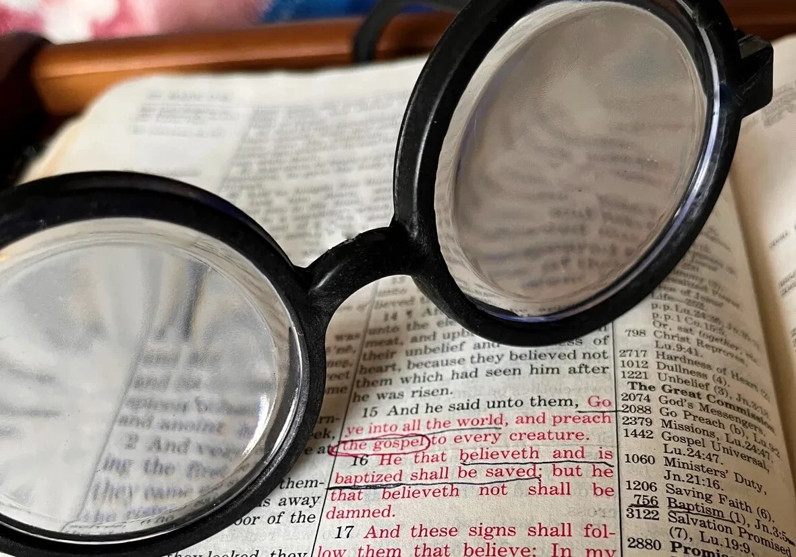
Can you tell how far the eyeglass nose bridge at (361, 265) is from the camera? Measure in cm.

around 16.1 cm

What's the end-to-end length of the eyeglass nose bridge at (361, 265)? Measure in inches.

around 0.7 in

